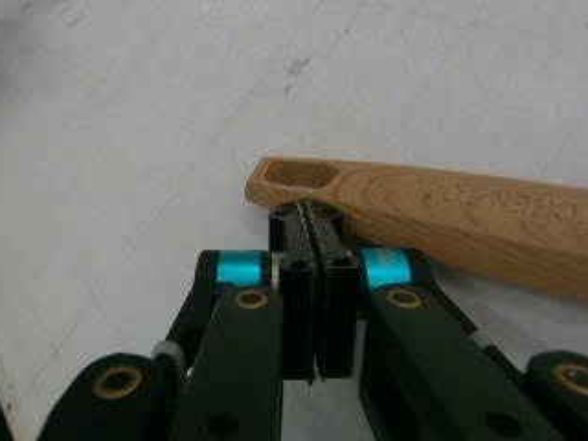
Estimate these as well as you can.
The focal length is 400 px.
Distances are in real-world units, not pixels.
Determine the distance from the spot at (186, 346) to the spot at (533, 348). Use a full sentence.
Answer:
Between the spot at (186, 346) and the spot at (533, 348), the distance is 0.069 meters.
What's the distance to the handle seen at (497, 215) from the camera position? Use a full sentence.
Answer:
Relative to the camera, the handle seen at (497, 215) sits at a depth of 0.088 meters.
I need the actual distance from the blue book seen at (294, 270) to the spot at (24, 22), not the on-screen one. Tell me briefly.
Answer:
I don't see any blue book in this image.
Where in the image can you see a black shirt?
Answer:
I can't tell, because I don't see any black shirt.
